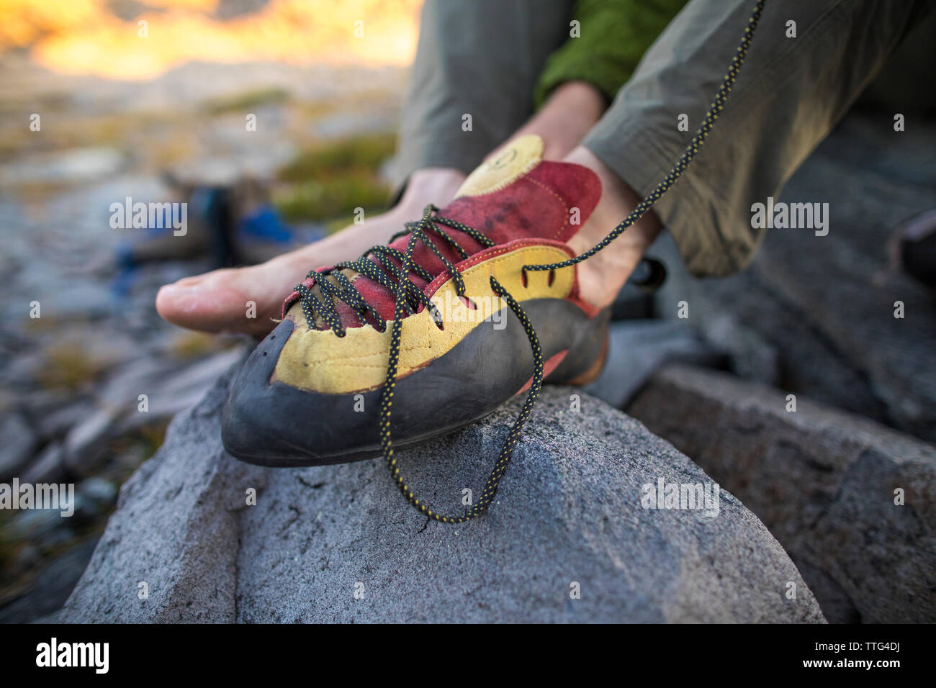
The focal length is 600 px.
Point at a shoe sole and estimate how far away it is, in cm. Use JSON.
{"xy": [415, 394], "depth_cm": 29.6}
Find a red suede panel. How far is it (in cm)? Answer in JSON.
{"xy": [496, 223], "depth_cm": 36.0}
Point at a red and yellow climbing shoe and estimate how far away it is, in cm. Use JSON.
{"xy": [428, 322], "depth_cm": 30.8}
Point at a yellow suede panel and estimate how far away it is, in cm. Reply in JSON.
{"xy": [420, 327], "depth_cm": 30.6}
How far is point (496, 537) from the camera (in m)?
0.292
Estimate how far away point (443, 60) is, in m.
0.534
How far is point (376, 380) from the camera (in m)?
0.292
